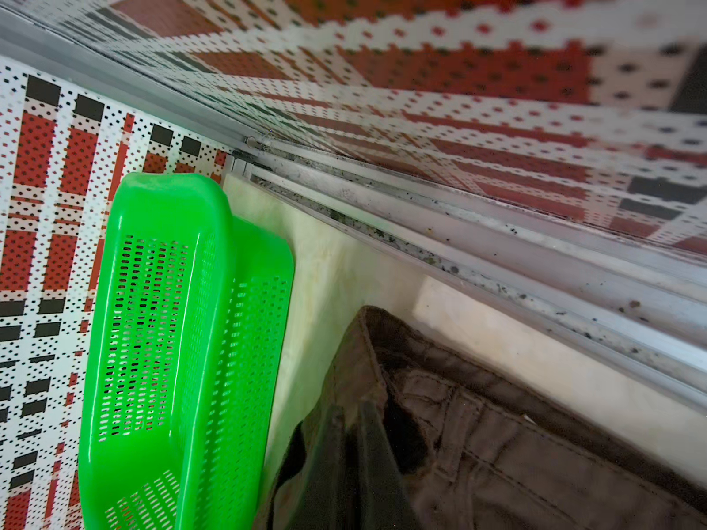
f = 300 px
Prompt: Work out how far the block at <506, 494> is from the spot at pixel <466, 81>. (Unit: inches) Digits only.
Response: Not in the image

Prompt: Distance of the spot at pixel <498, 227> from the lens? (Unit: inches) Digits only.
Response: 9.1

Prompt: Please tell me the depth of the green basket at <179, 343> as seen from the camera. (Unit: inches) Digits only.
Response: 16.2

Prompt: Estimate depth: the spot at pixel <191, 253>. (Unit: inches) Digits only.
Response: 15.7

Prompt: Point to the stitched waistband, then give the depth in inches.
Response: <450, 436>, 7.4 inches

